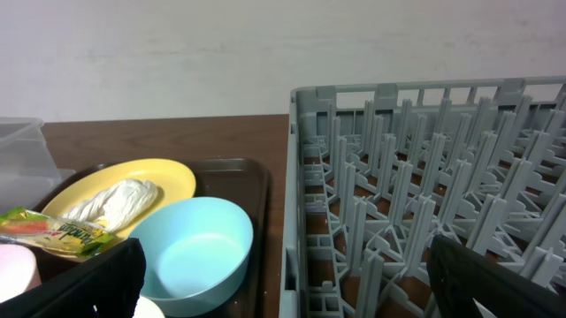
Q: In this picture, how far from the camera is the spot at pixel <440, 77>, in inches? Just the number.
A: 22.1
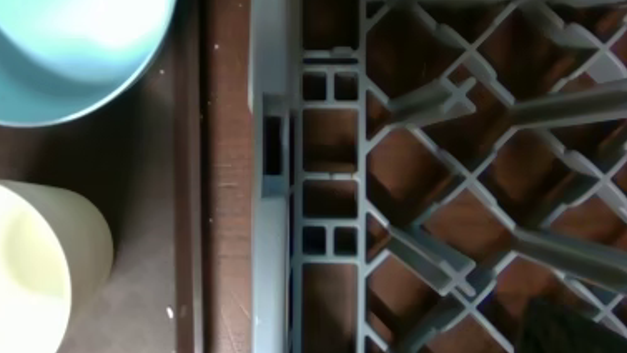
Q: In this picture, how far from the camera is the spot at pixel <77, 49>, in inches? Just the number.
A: 9.3
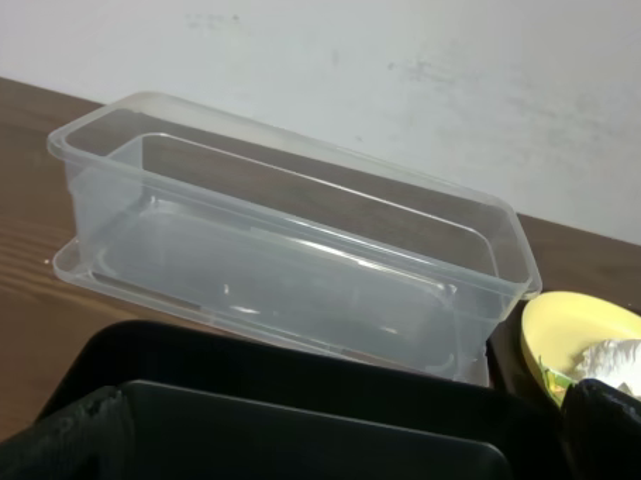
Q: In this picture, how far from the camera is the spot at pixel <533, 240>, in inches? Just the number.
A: 22.1
